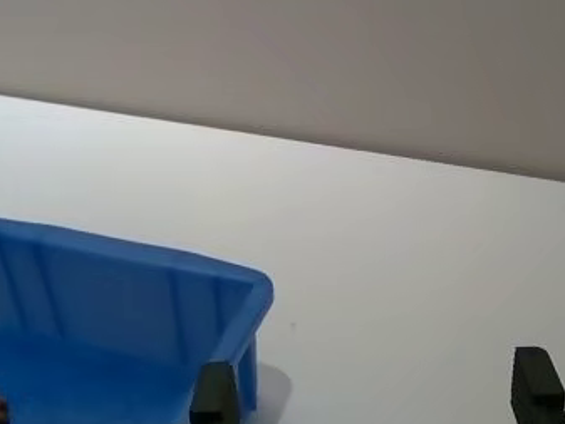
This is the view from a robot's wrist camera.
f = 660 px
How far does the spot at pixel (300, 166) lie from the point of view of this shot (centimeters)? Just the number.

53.4

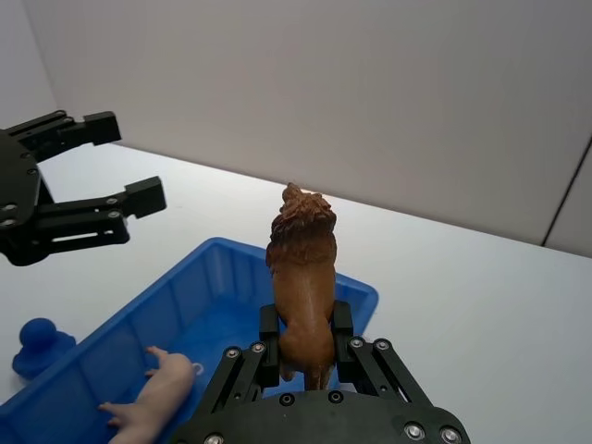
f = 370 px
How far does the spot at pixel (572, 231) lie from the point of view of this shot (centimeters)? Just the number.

46.3

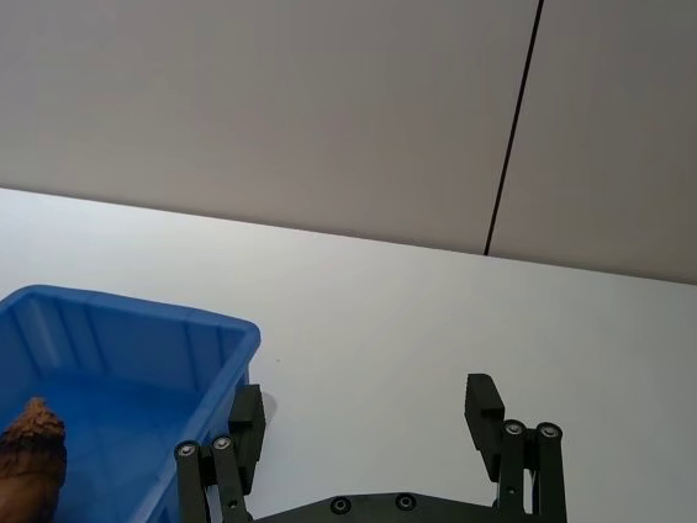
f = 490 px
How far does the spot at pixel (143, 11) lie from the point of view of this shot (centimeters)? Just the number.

48.8

